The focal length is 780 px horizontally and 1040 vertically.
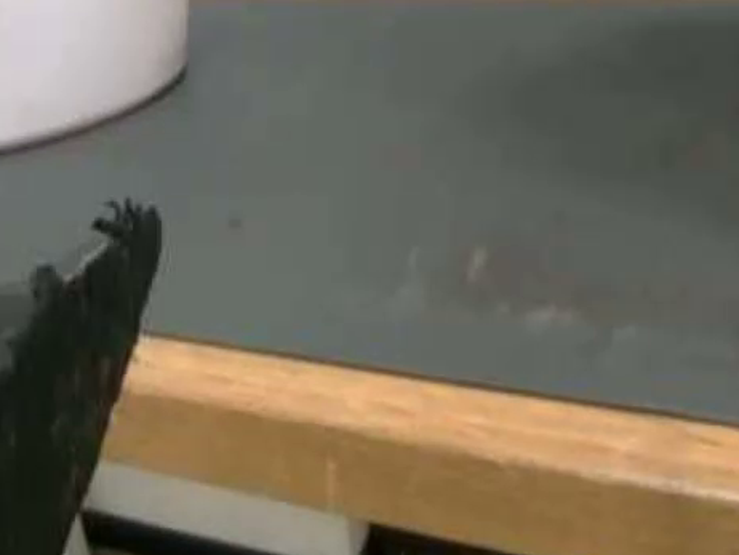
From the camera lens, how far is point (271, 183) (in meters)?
0.34

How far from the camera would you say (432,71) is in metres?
0.44

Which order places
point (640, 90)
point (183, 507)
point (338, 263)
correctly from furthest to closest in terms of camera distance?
1. point (183, 507)
2. point (640, 90)
3. point (338, 263)

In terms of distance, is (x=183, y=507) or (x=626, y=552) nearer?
(x=626, y=552)

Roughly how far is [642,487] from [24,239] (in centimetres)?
24.6

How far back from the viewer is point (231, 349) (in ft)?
0.81

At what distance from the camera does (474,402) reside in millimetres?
215

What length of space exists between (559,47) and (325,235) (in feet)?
0.74

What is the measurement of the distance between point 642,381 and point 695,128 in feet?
0.53

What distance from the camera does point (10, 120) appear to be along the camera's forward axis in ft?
1.22

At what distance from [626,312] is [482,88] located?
19.2 cm

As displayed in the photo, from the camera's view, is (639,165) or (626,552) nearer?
(626,552)

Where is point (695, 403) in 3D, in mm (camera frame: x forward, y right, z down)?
(202, 86, 25)

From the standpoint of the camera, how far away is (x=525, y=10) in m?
0.53

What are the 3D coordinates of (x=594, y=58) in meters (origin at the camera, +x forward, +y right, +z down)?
(0.431, 0.128, -0.094)

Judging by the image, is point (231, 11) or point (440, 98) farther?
point (231, 11)

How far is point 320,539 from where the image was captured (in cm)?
121.7

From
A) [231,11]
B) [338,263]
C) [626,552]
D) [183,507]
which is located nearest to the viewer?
[626,552]

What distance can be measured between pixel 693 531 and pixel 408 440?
7.4 cm

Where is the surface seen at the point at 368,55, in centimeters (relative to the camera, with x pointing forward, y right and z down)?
(47.6, 0.0, -10.3)

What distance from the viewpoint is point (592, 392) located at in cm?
21.1

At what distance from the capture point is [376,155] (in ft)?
1.14

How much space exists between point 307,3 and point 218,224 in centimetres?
31.8
